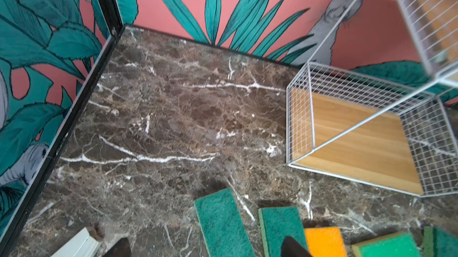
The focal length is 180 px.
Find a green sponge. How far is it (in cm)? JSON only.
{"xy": [231, 254], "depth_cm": 28.4}
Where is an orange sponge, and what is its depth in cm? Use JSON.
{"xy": [326, 246], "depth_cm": 30.5}
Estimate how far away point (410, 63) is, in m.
0.469
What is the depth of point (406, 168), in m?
0.392
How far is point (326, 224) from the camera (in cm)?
33.9
